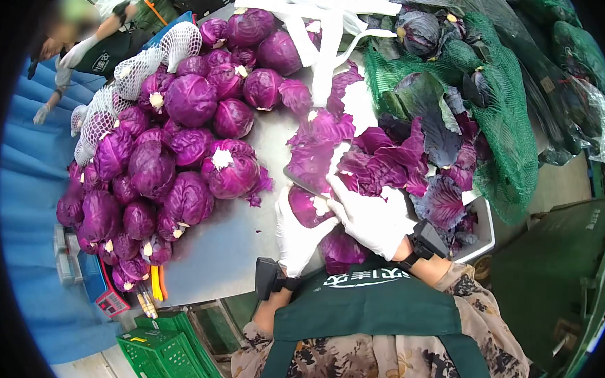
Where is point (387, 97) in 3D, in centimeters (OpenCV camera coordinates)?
(17.7, -19.7, 38.6)

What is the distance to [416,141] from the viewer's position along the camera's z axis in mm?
340

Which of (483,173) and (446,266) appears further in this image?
(483,173)

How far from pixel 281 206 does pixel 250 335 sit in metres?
0.254

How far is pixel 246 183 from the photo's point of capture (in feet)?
1.288

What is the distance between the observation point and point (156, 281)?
0.452 m

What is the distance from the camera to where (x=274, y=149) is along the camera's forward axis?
0.479m

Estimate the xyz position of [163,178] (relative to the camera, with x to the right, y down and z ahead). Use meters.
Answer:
(-0.256, -0.020, 0.320)

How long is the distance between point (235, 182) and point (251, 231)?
0.131m

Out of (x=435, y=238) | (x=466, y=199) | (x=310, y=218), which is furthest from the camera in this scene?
(x=466, y=199)

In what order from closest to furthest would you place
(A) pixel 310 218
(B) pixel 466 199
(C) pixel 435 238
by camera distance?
1. (C) pixel 435 238
2. (A) pixel 310 218
3. (B) pixel 466 199

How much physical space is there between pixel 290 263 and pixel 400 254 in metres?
0.183

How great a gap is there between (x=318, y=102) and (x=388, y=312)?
0.440 m

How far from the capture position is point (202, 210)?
15.84 inches

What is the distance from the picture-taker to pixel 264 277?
30.7cm

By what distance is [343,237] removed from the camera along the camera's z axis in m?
0.385

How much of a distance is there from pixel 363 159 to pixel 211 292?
479 millimetres

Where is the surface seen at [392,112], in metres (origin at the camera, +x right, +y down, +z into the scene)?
(0.187, -0.162, 0.387)

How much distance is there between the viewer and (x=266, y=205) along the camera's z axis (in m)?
0.455

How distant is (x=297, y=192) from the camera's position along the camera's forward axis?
0.353 metres

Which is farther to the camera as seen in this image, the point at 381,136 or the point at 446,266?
the point at 381,136

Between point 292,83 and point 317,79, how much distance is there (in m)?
0.057

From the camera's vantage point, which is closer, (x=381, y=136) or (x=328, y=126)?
(x=381, y=136)
